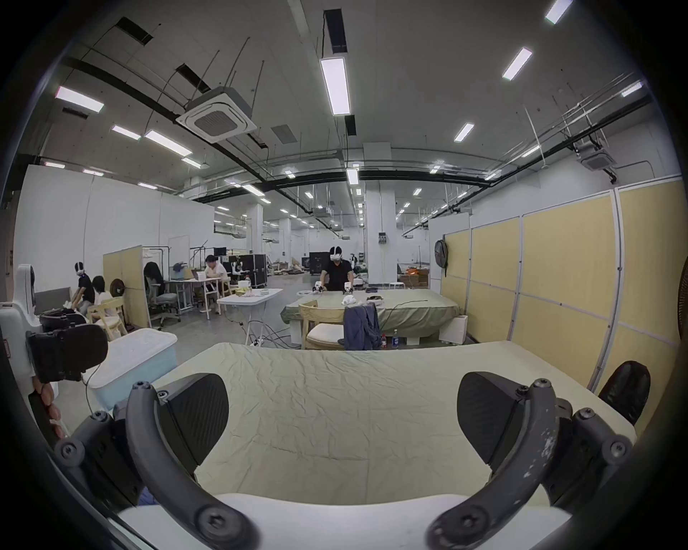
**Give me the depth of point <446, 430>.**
~0.48 m

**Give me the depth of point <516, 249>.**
~1.36 m

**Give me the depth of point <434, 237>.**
~3.58 m

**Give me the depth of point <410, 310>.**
~2.07 m

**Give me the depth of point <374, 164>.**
~6.49 m

